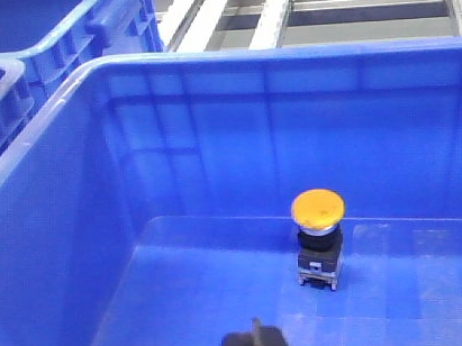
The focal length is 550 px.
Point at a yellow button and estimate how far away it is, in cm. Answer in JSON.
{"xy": [317, 208], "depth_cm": 39.7}
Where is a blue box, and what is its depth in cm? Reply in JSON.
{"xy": [57, 324], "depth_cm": 38.1}
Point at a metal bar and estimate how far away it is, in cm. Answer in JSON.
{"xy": [199, 32], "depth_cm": 81.7}
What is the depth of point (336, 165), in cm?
45.4
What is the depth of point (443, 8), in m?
0.962
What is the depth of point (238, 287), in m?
0.458
